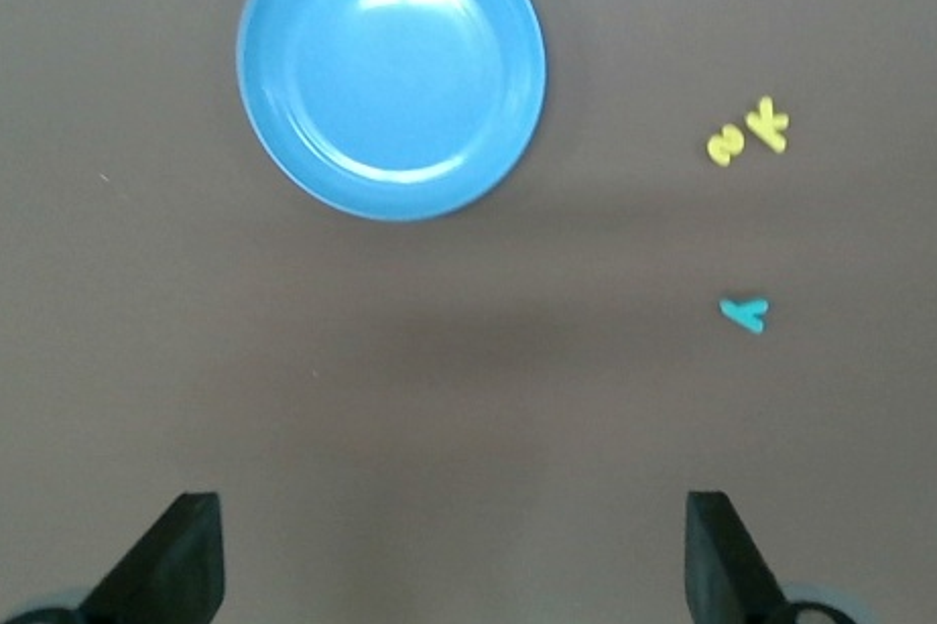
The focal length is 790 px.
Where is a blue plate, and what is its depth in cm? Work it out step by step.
Pixel: (389, 35)
Edges: (238, 63), (543, 63)
Size in pixels = 543 - 238 = 305 px
Real size ≈ 19.6 cm
Depth = focal length * real size / size in pixels = 790 * 19.6 / 305 = 50.8 cm
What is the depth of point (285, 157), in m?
0.520
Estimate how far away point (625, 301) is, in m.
0.564
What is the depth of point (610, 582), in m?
0.616
